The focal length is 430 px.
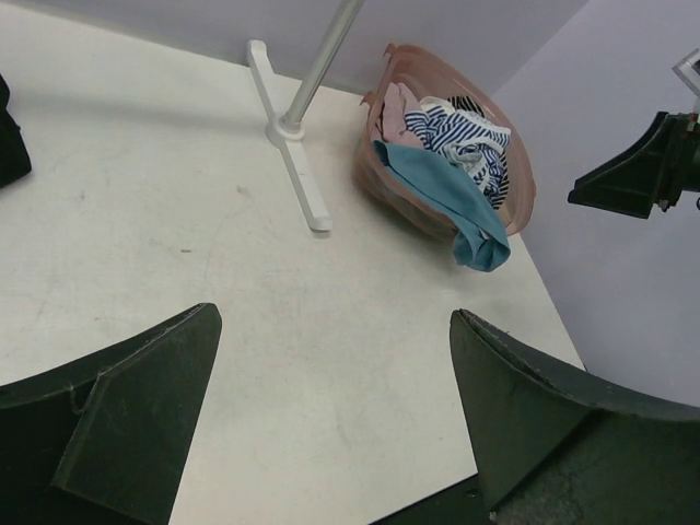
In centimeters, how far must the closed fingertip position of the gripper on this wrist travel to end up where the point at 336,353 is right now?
41.7

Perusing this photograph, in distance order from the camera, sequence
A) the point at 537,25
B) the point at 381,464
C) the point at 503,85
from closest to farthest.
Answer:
the point at 381,464
the point at 537,25
the point at 503,85

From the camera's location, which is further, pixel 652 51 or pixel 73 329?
pixel 652 51

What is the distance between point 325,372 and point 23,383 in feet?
1.54

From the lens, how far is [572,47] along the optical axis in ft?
2.90

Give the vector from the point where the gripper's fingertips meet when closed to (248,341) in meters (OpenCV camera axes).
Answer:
(-0.110, 0.070, 0.352)

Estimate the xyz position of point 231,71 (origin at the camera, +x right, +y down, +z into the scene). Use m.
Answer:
(-0.189, -0.318, 0.694)

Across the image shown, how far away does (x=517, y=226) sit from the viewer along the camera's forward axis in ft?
2.36

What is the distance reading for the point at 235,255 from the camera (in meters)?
0.55

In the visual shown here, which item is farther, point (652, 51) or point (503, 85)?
point (503, 85)

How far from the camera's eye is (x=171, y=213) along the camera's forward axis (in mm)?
524

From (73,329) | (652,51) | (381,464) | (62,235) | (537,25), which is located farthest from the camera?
(537,25)

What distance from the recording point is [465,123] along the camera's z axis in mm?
759

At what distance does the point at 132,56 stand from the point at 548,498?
714 mm

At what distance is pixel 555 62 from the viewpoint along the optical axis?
0.92 meters

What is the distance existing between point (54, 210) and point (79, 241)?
4.3 cm

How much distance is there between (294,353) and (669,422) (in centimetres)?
49.5

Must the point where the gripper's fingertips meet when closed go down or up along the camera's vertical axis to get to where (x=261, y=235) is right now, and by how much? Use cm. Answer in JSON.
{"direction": "up", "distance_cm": 6.0}

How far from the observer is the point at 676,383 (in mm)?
747

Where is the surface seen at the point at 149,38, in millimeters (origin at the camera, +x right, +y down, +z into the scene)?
(-301, -347, 646)

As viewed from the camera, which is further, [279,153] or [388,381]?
[279,153]

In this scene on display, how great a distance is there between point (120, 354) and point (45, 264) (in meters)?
0.41

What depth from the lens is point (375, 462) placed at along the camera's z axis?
1.686ft

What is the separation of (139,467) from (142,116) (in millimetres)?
576

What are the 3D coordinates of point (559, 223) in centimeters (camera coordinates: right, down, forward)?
(45.3, -9.4, 91.5)

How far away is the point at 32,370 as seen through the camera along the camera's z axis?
1.254 feet

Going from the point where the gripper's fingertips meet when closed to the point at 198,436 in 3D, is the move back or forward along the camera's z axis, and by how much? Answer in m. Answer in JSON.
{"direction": "forward", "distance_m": 0.278}
